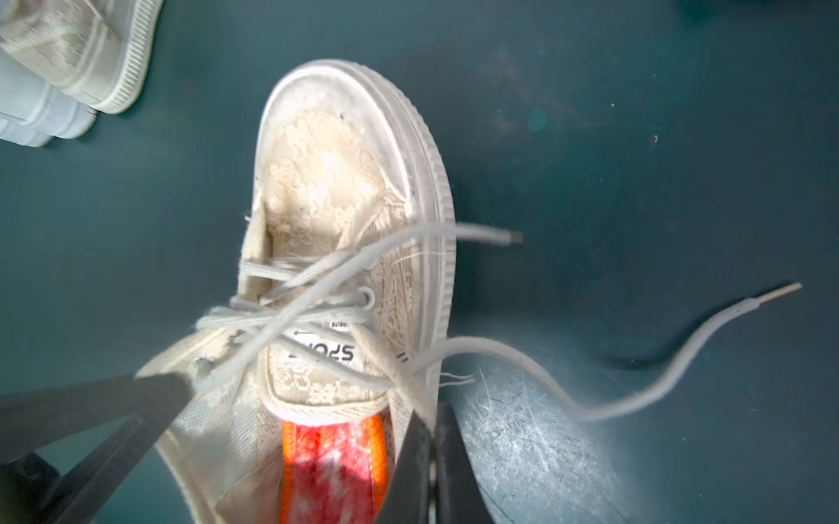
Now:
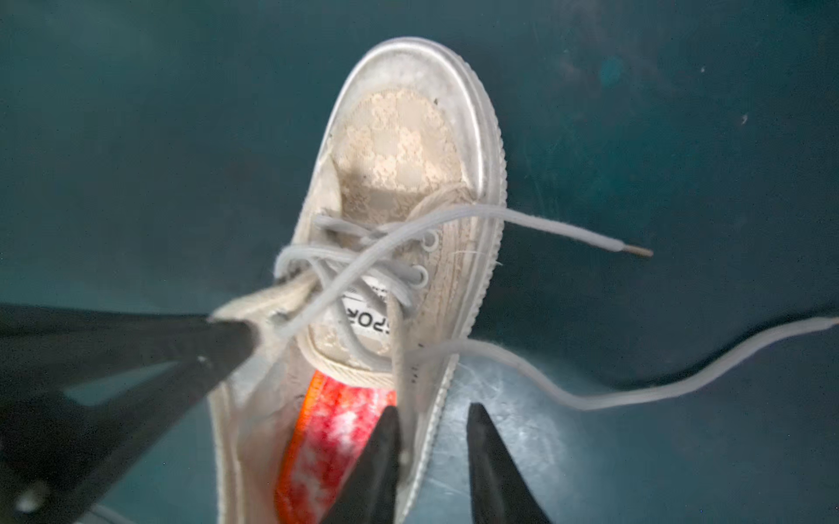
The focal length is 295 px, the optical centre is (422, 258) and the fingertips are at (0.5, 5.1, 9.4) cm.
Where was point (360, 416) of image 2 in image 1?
[344, 453]
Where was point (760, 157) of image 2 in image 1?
[675, 168]
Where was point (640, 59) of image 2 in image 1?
[559, 105]
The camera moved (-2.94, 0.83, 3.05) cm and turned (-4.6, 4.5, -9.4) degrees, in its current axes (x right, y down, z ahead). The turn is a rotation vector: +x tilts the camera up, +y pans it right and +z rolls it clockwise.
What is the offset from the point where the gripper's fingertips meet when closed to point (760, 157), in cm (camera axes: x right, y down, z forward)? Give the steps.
Match in image 1: (675, 168)
Lens distortion: small
With the camera's turn undone = (675, 168) rotated by (4.6, -4.5, 9.4) degrees = (654, 188)
Parallax in x = 654 - 760 = -106 px
Pixels from centre = 654 - 422 = 232 px
Depth = (focal length * move right - pixels from centre * move ahead) / parallax = (295 * (-2.94) - 232 * 3.05) / (-106) = (-867.3 - 707.6) / (-106) = -1574.9 / (-106) = 14.9 cm
Right of the camera ~ 17.2 cm
Down from the camera ~ -4.8 cm
From the fingertips = (right, down, depth) - fingertips = (17.2, -4.8, 14.9) - (0.5, 5.1, 9.4) = (16.7, -9.9, 5.5) cm
Between the fingers? no
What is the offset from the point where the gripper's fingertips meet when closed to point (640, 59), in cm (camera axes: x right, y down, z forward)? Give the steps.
Match in image 1: (559, 105)
Lens distortion: small
With the camera's turn undone = (559, 105) rotated by (4.6, -4.5, 9.4) degrees = (562, 103)
Parallax in x = 562 - 640 = -78 px
Pixels from centre = 562 - 422 = 140 px
Depth = (focal length * move right - pixels from centre * move ahead) / parallax = (295 * (-2.94) - 140 * 3.05) / (-78) = (-867.3 - 427) / (-78) = -1294.3 / (-78) = 16.6 cm
Right of the camera ~ 12.3 cm
Down from the camera ~ -10.5 cm
From the fingertips = (right, down, depth) - fingertips = (12.3, -10.5, 16.6) - (0.5, 5.1, 9.4) = (11.8, -15.6, 7.2) cm
Between the fingers? no
